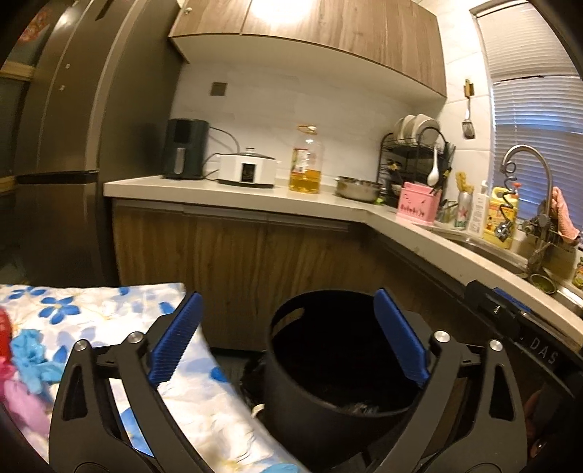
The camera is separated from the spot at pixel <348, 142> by 125.1 centimeters.
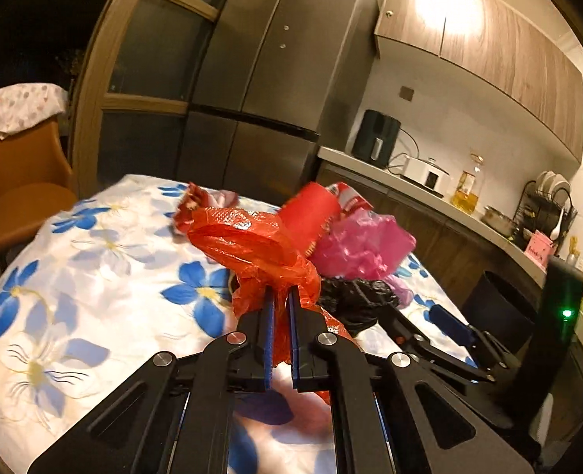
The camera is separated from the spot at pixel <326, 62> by 74.2 centimeters.
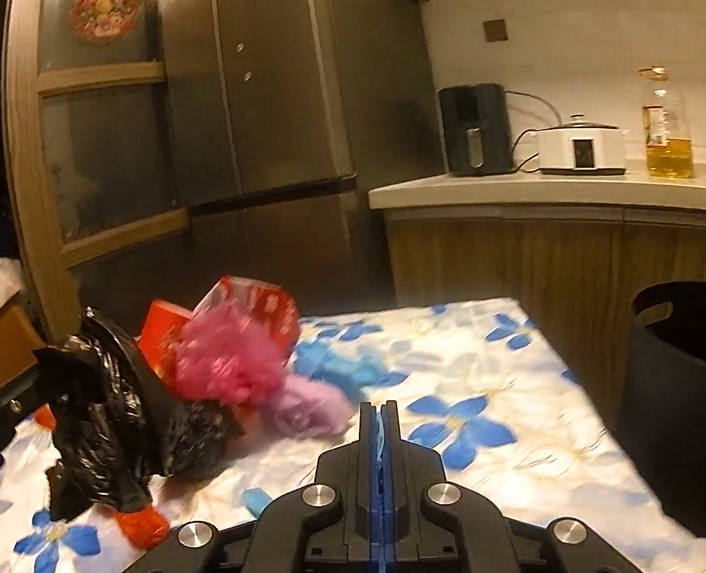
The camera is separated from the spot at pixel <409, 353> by 48.1 centimeters.
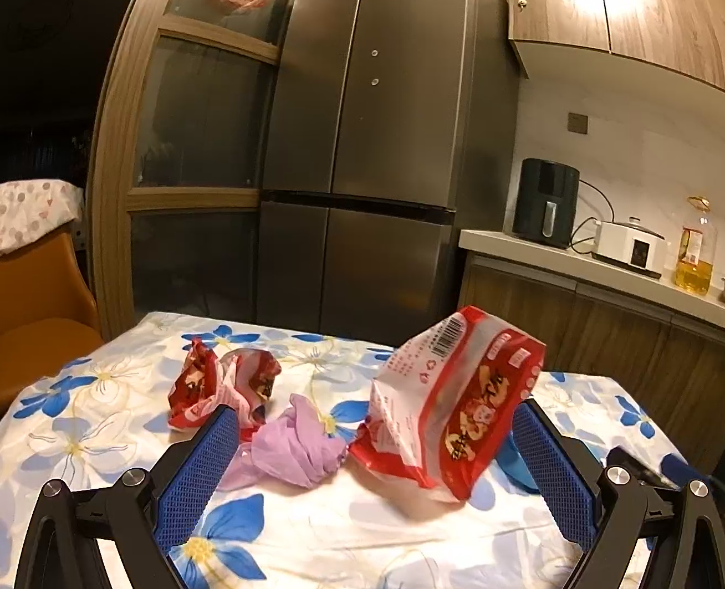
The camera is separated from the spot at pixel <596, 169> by 106.2 centimeters.
